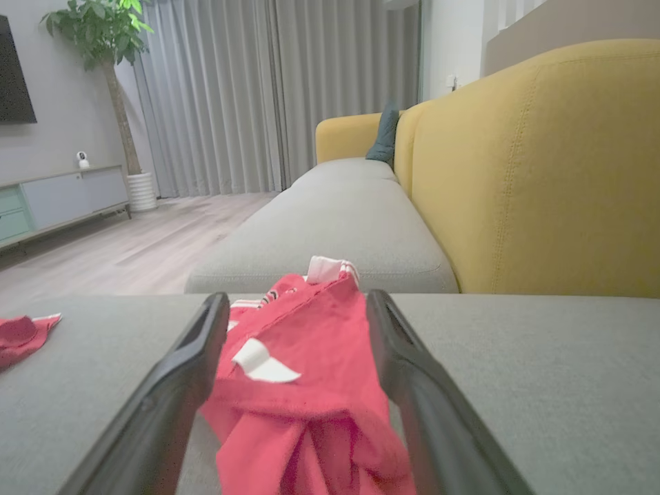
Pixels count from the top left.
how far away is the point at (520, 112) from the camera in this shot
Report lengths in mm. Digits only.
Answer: 517
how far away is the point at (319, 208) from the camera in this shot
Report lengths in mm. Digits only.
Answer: 1057
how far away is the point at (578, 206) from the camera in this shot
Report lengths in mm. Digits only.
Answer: 511
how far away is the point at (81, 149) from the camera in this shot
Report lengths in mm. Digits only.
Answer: 2864
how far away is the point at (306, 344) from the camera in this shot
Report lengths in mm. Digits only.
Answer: 296
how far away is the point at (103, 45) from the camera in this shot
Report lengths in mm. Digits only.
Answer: 2842
